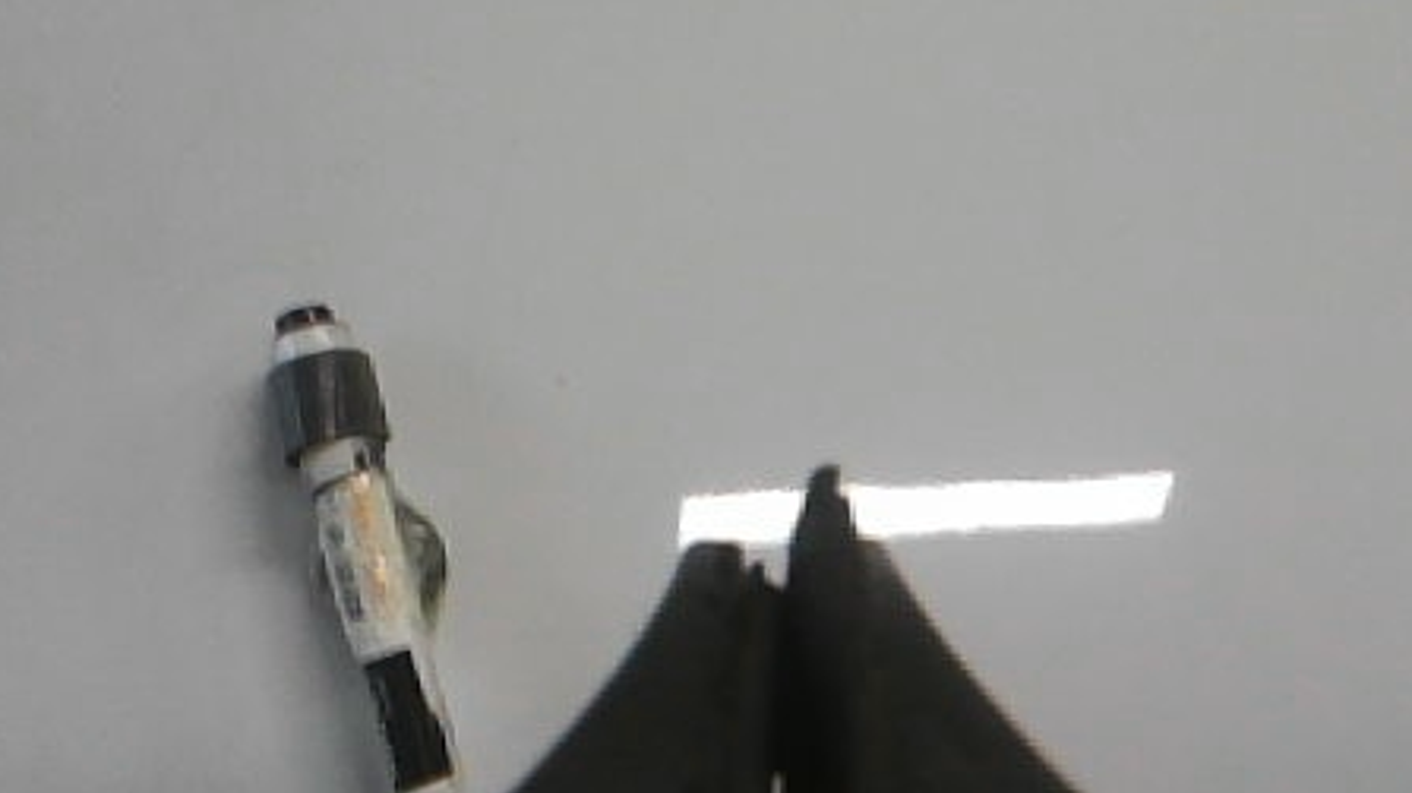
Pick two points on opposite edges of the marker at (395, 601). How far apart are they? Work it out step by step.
Physical size ≈ 11.4 cm
Opposite edges: (298, 309), (457, 785)
Size in pixels = sqrt((457 - 298)^2 + (785 - 309)^2) = 502 px
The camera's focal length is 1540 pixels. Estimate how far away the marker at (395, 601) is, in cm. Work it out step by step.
Distance from the camera = focal length * physical size / size in pixels = 1540 * 11.4 / 502 = 35.0 cm
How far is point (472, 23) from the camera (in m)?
0.404
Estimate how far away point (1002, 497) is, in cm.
38.9
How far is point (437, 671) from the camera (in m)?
0.366
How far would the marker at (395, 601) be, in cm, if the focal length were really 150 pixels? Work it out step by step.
Distance from the camera = focal length * physical size / size in pixels = 150 * 11.4 / 502 = 3.4 cm
